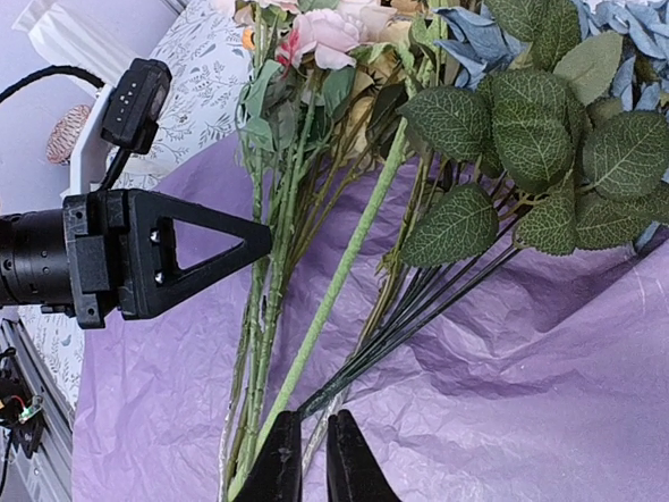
In the camera image, which side of the dark veined leaves is the gripper on: left or right? left
How must the dark veined leaves at (533, 150) translate in the camera frame (left/right, up/down, forward/back) to arrive where the dusty-blue roses at (476, 25) is? Answer in cm. left 1, then up 6, then forward 2
